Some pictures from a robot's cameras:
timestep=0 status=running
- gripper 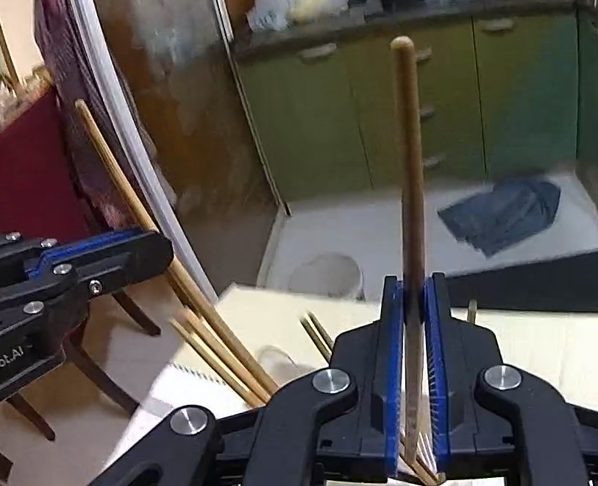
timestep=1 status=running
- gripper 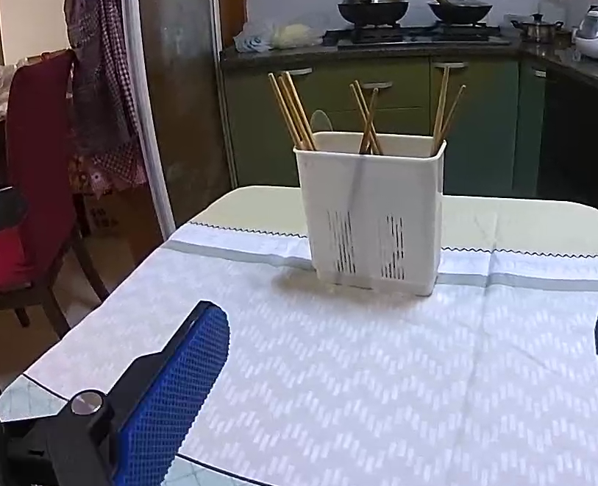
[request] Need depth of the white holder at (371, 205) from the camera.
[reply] 43.0 centimetres
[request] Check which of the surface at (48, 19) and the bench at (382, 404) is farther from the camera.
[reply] The surface at (48, 19)
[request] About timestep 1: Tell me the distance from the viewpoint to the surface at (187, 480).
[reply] 31.1 centimetres
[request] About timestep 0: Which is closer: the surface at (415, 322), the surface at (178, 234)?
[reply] The surface at (415, 322)
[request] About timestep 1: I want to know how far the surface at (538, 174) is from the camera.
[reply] 160.7 centimetres
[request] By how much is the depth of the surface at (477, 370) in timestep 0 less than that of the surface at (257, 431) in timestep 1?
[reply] 26.4 centimetres
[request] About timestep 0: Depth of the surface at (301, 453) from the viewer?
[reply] 6.8 centimetres
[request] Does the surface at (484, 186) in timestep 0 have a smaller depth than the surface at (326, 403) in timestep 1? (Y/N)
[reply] N
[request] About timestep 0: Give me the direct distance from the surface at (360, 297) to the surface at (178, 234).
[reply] 55.8 centimetres
